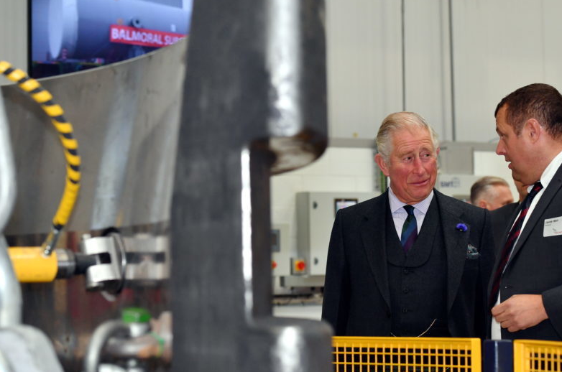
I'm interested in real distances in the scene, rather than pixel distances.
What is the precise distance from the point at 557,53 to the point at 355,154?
6.81ft

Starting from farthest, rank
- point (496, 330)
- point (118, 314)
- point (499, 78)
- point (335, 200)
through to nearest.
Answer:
point (499, 78)
point (335, 200)
point (496, 330)
point (118, 314)

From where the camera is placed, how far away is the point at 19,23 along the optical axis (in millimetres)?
5152

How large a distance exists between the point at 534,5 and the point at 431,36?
968mm

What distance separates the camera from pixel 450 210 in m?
2.33

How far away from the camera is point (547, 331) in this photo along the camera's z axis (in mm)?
1901

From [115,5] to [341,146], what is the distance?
1.93m

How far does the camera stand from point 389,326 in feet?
7.11

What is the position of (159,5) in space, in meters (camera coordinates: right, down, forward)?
(-0.64, -0.94, 4.31)

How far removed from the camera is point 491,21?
20.7ft

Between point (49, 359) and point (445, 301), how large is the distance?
5.19 feet

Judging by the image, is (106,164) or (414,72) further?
(414,72)

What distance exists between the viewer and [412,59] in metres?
6.06

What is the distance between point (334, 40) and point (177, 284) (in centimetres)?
529

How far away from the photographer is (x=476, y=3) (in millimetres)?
6234

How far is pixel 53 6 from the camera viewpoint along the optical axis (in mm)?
4232

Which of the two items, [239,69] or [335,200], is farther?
[335,200]

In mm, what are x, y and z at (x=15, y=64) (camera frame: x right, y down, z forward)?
(-1637, -747, 5120)

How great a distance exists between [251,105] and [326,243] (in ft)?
15.4

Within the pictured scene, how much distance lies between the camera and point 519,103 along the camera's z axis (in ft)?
7.39

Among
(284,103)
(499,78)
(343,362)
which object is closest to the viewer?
(284,103)

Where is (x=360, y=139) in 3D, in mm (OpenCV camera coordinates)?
(542, -316, 5597)

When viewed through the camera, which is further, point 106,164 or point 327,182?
point 327,182
